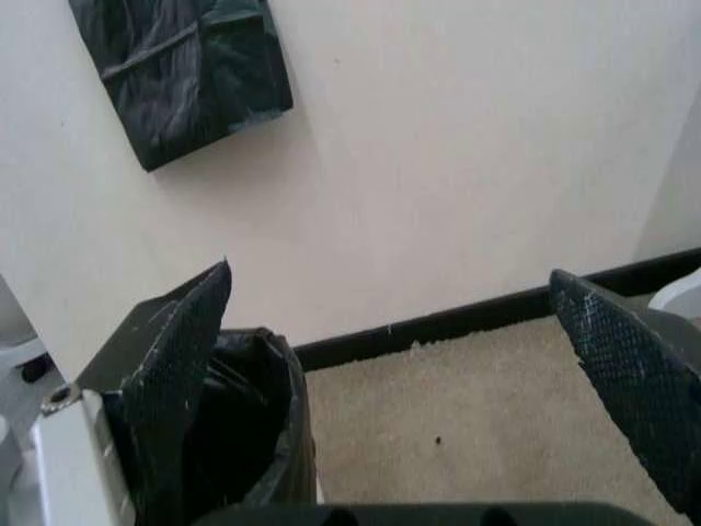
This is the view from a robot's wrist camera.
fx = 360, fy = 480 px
In camera coordinates, the spot at pixel x=529, y=215 has a depth of 61.6 cm.
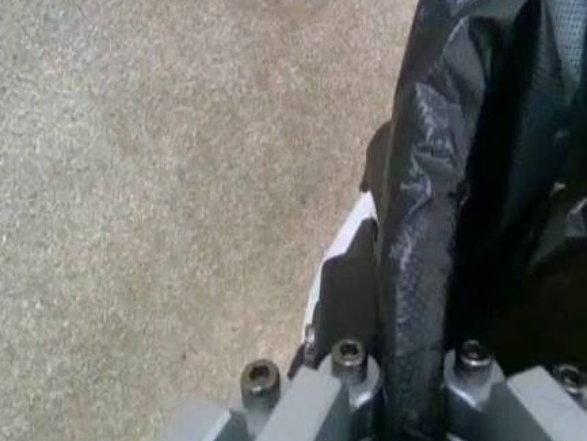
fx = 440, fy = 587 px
In camera coordinates, the spot at pixel x=174, y=155 has a depth of 35.8 cm.
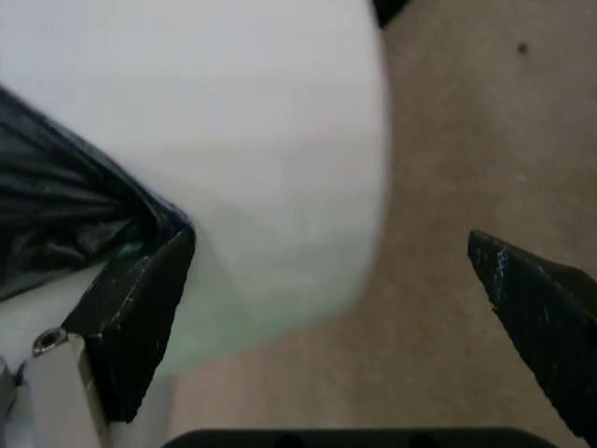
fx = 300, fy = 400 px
In camera coordinates, the spot at pixel x=281, y=344 has a depth of 53.0 cm.
